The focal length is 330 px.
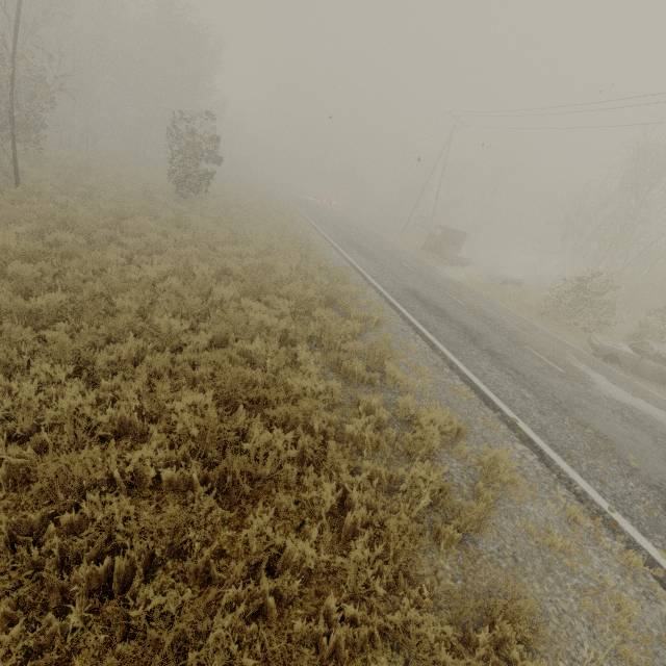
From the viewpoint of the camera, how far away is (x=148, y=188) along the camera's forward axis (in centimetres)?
1877

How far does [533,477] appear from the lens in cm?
546

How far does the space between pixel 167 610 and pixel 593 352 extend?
49.2 feet

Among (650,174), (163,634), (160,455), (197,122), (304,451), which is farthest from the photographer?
(197,122)

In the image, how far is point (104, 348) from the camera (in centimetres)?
559

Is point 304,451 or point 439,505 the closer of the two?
point 439,505

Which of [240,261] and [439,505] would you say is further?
[240,261]

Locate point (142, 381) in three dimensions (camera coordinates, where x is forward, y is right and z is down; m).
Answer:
(4.91, -2.81, 0.71)

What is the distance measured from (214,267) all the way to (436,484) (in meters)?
8.68

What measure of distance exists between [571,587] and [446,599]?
1.69 metres

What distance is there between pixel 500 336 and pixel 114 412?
10874 mm

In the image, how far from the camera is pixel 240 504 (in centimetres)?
394

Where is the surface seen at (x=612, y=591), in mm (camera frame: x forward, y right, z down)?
(3885, 3260, 3017)

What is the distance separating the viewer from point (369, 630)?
296 centimetres

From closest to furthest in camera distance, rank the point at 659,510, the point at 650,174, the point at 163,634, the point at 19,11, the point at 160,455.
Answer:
the point at 163,634, the point at 160,455, the point at 659,510, the point at 19,11, the point at 650,174

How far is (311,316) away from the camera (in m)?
9.30

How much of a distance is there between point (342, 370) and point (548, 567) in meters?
4.21

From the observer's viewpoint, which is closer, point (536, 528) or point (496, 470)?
point (536, 528)

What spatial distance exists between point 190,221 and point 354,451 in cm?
1396

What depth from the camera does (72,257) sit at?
27.2 feet

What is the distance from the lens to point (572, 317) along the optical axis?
17203 mm

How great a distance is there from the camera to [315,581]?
336cm

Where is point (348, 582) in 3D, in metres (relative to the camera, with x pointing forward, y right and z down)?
(3.12, 0.14, 2.33)
